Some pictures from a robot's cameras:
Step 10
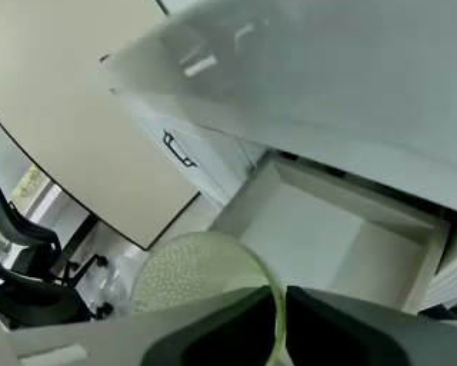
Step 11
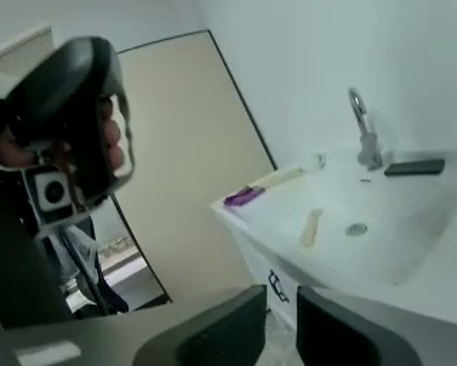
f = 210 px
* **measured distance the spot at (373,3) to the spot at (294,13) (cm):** 34.3
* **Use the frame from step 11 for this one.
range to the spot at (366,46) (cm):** 47.5
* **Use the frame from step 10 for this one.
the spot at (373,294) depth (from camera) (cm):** 20.6
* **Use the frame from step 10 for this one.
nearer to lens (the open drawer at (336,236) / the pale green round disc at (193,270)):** pale green round disc
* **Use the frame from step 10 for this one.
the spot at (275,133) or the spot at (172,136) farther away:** spot at (172,136)
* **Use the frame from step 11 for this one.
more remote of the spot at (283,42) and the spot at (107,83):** spot at (283,42)
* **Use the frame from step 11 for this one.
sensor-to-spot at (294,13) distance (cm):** 66.6
